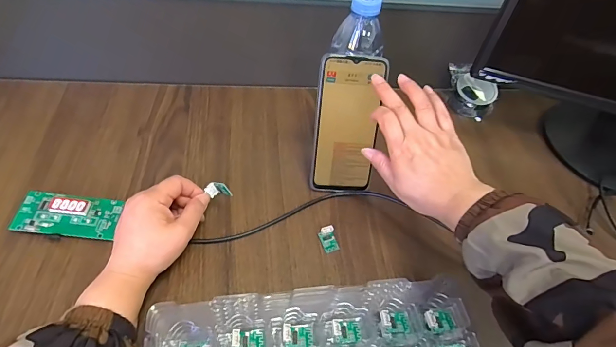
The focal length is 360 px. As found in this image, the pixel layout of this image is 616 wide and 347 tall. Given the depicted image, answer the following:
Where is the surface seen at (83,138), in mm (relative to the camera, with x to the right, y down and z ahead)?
(-290, -45, 462)

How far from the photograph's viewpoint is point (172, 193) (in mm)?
358

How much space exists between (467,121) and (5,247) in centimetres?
62.3

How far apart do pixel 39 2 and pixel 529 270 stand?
69.8 cm

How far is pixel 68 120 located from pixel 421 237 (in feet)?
1.572

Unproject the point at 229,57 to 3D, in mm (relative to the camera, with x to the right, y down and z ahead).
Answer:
(-125, -183, 568)

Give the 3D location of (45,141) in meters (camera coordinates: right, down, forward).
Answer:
(-0.329, -0.040, 0.450)

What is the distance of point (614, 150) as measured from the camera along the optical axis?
56.4 cm

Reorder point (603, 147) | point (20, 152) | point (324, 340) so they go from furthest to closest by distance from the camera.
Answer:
point (603, 147), point (20, 152), point (324, 340)

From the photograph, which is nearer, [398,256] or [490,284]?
[490,284]

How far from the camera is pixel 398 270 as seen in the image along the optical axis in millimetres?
399

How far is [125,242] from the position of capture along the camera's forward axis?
326 mm

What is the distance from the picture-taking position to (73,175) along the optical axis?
427mm

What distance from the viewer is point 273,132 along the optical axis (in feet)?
1.671

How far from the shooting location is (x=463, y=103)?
1.902 feet

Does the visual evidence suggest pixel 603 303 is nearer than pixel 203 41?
Yes

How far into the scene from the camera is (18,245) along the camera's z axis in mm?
363

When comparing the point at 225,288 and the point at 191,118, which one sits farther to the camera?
the point at 191,118

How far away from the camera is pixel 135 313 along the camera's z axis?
0.313m

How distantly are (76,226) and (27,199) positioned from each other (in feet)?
0.202

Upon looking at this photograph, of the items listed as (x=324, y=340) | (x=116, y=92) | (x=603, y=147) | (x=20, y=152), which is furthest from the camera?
(x=603, y=147)

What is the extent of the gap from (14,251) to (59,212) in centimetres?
5.2

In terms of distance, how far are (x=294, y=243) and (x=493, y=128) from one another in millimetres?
374
